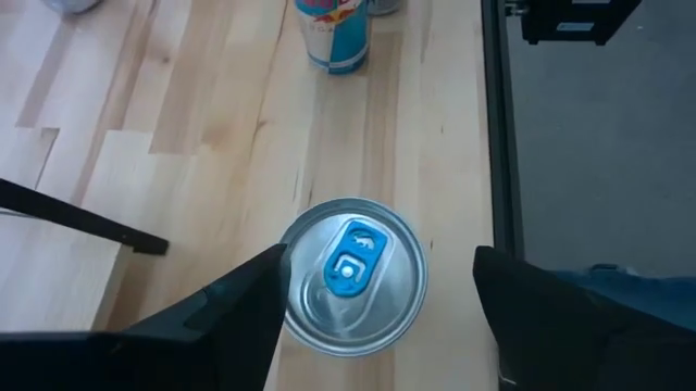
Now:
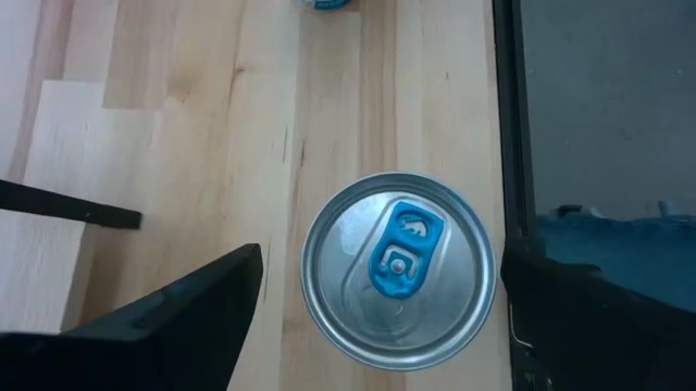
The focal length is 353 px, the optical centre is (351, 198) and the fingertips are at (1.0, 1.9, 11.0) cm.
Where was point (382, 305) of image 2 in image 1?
[333, 303]
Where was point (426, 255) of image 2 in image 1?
[371, 264]
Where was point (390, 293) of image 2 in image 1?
[339, 293]
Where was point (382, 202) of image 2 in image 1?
[341, 221]
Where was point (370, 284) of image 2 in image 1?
[324, 284]
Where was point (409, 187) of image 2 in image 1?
[363, 210]
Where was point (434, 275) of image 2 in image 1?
[377, 280]
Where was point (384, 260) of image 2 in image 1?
[337, 266]
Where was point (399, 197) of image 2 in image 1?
[354, 217]
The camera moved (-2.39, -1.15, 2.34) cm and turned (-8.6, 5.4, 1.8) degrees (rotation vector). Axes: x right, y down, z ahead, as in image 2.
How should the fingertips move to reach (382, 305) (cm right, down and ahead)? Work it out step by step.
Same point in image 1: (333, 303)
Lens distortion: small
With the camera's turn undone = (333, 303) rotated by (8.6, -5.4, -1.8) degrees = (303, 249)
Shift in x = 303 - 382 = -79 px
Pixels from centre = 303 - 351 = -48 px
Depth = (focal length * move right - pixels from centre * move ahead) / shift = (353 * (-2.39) - (-48) * 2.34) / (-79) = (-843.67 - (-112.32)) / (-79) = -731.35 / (-79) = 9.3 cm
Right of the camera = (x - centre x) * depth / focal length = (382 - 351) * 9.3 / 353 = 0.8 cm
Down from the camera = (y - centre y) * depth / focal length = (305 - 198) * 9.3 / 353 = 2.8 cm
Offset = (right, down, depth) - fingertips = (0.8, 2.8, 9.3) - (1.0, 1.9, 11.0) = (-0.2, 0.9, -1.7) cm
Would closing now pinch that exact spot? yes
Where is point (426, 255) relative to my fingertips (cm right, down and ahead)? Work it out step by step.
Same point in image 1: (371, 264)
Lens distortion: small
With the camera's turn undone = (371, 264) rotated by (8.6, -5.4, -1.8) degrees = (339, 210)
Shift in x = 339 - 426 = -87 px
Pixels from centre = 339 - 351 = -12 px
Depth = (focal length * move right - pixels from centre * move ahead) / shift = (353 * (-2.39) - (-12) * 2.34) / (-87) = (-843.67 - (-28.08)) / (-87) = -815.59 / (-87) = 9.4 cm
Right of the camera = (x - centre x) * depth / focal length = (426 - 351) * 9.4 / 353 = 2.0 cm
Down from the camera = (y - centre y) * depth / focal length = (255 - 198) * 9.4 / 353 = 1.5 cm
Offset = (right, down, depth) - fingertips = (2.0, 1.5, 9.4) - (1.0, 1.9, 11.0) = (1.0, -0.4, -1.6) cm
Would closing now pinch that exact spot? yes
